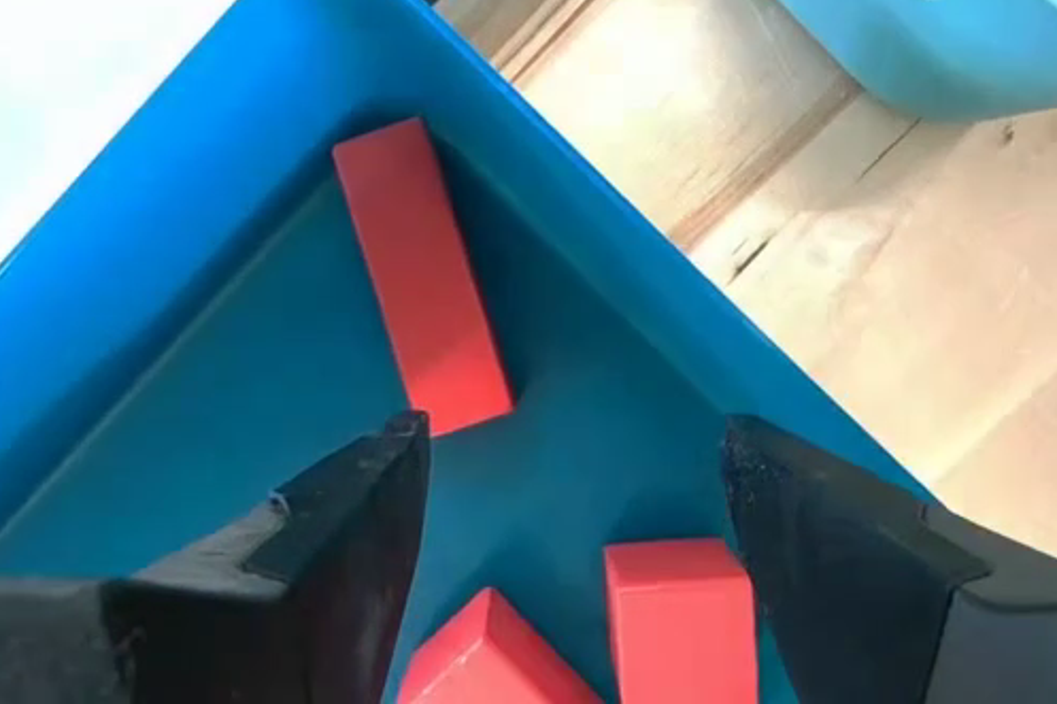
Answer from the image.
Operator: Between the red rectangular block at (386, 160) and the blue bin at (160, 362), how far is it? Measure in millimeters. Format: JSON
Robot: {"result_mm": 84}
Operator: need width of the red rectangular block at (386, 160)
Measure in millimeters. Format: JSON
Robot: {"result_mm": 23}
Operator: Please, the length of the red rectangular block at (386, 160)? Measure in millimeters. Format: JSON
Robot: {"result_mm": 74}
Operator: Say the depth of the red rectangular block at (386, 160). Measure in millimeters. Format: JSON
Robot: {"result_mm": 166}
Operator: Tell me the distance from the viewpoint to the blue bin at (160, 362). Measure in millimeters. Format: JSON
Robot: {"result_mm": 185}
